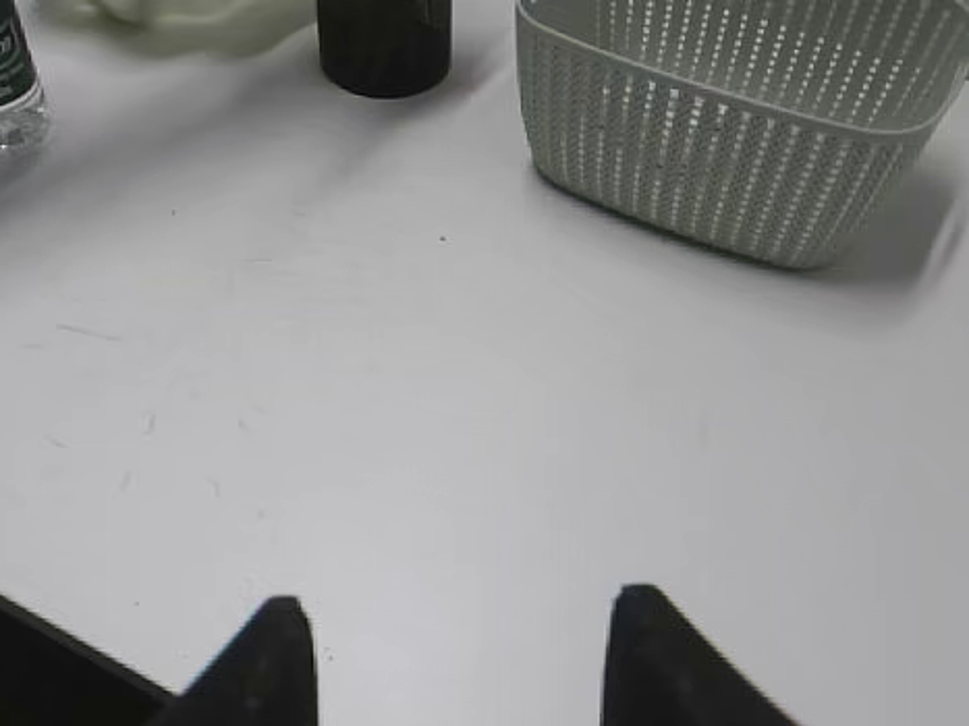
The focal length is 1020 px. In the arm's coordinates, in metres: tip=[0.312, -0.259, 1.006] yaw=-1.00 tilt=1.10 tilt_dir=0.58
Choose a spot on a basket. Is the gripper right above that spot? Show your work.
Basket: at (750, 125)
Spot straight below the gripper: below the picture
Error right in the picture ≈ 0.130 m
Error up in the picture ≈ 0.345 m
Picture right, in the arm's axes = (cos(yaw), sin(yaw)) = (cos(-1.00), sin(-1.00)) = (0.540, -0.841)
Picture up, in the arm's axes = (-sin(yaw), cos(yaw)) = (0.841, 0.540)
Move = error right × picture right + error up × picture up = 0.130 × (0.540, -0.841) + 0.345 × (0.841, 0.540) = (0.360, 0.077) m
Goal = tip + move = (0.312, -0.259) + (0.360, 0.077) = (0.672, -0.182) m
Distance to move = √(0.360² + 0.077²) = 0.368 m
Lined up (within 0.02 m)? 0.368 ≥ 0.02, so no
